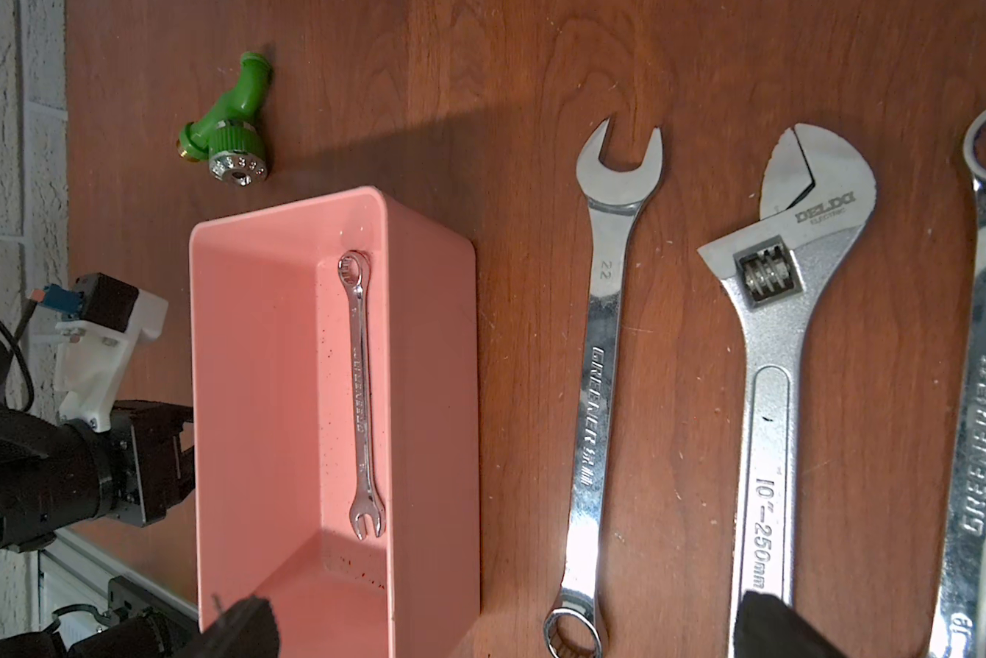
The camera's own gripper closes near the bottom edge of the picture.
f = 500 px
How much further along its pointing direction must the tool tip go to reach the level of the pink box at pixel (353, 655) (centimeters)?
Estimated 11.1 centimeters.
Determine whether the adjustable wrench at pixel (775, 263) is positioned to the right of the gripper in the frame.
Yes.
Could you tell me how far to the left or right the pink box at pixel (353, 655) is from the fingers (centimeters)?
9.1 centimeters to the left, approximately.
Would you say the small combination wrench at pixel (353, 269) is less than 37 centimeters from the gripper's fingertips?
Yes.
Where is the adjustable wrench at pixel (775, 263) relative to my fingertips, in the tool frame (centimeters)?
Move 10.3 centimeters to the right, 2.8 centimeters up and 13.1 centimeters forward.
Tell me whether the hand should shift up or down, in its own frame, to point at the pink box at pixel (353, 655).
For pointing at the pink box at pixel (353, 655), the required vertical shift in the tool frame is down.
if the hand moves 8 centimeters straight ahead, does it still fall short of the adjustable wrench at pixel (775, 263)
Yes.
